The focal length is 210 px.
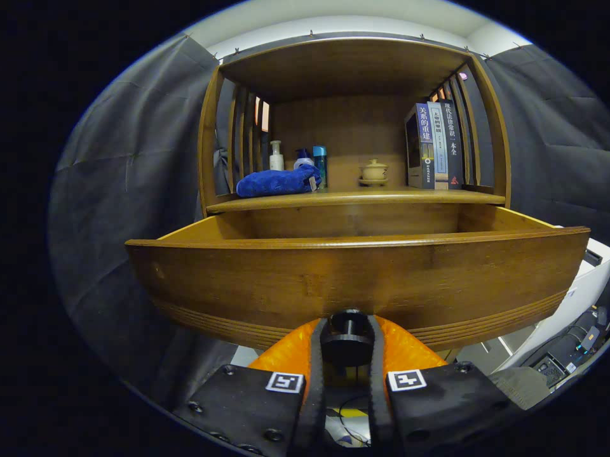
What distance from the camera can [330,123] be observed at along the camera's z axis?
0.674 m

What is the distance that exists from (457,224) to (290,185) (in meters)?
0.379

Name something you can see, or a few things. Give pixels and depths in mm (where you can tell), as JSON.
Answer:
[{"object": "white pump bottle", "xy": [276, 156], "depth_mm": 680}, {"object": "cabinet", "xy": [355, 66]}, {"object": "drawer knob", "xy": [347, 343], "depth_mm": 101}, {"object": "blue bottle", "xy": [320, 165]}, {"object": "blue towel", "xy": [276, 182], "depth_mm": 452}]

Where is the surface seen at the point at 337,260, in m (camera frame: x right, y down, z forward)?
(0.021, 0.024, 0.133)

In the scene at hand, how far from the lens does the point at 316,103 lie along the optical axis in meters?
0.654

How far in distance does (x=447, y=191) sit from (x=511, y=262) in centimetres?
29.2

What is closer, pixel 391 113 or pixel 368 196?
pixel 368 196

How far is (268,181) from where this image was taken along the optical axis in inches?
17.87

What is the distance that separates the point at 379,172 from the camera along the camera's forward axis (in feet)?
1.952

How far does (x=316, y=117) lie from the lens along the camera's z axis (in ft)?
2.222

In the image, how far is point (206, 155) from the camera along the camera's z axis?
14.57 inches

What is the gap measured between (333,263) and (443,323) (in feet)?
0.379

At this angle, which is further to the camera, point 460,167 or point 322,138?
point 322,138

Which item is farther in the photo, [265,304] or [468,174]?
[468,174]

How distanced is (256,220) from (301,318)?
32.5 cm

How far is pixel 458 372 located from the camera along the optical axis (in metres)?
0.045

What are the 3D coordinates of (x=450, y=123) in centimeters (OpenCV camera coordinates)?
(33.1, -30.6, 35.2)

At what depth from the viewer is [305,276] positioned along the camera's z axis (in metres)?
0.143
